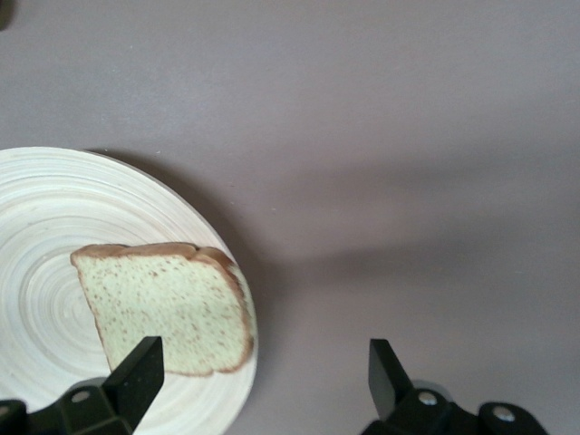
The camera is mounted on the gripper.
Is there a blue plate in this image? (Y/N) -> N
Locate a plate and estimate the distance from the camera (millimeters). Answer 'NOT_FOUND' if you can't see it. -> [54, 236], 276 millimeters
